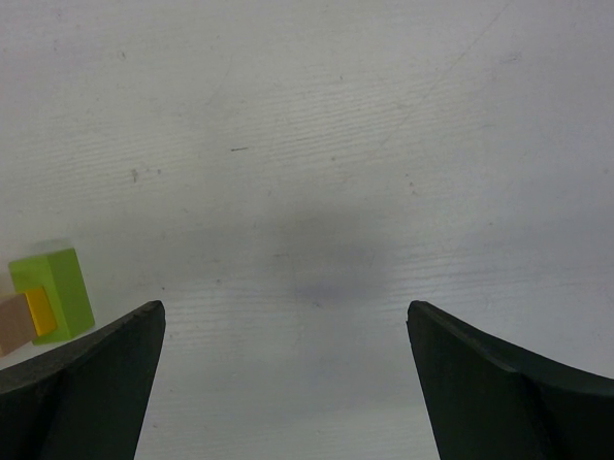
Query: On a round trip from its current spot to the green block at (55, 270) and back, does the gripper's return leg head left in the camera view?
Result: no
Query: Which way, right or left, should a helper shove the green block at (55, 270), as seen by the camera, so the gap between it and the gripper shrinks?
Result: right
